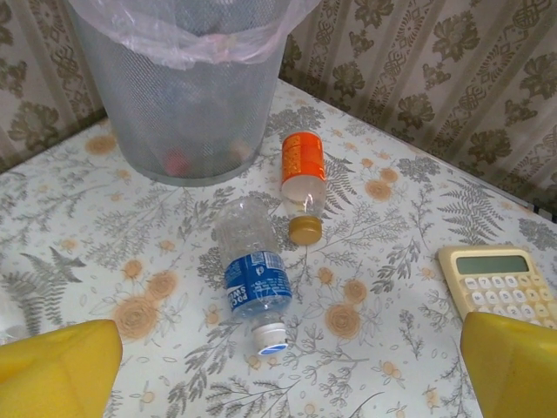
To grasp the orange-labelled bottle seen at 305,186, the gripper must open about 2.2 inches.
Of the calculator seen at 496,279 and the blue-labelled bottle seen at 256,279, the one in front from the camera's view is the blue-labelled bottle.
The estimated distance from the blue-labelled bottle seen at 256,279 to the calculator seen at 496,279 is 11.8 inches.
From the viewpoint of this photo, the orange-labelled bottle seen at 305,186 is 16.8 inches away.
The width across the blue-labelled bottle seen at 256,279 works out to 2.4 inches.
